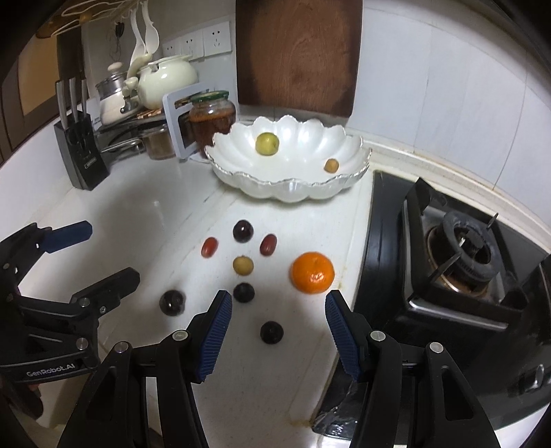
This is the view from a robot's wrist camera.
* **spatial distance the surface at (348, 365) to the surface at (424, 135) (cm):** 47
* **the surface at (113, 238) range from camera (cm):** 28
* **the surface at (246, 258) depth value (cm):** 23
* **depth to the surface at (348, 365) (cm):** 7
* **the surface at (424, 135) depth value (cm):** 34
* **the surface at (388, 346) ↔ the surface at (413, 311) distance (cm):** 17
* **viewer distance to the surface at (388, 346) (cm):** 6
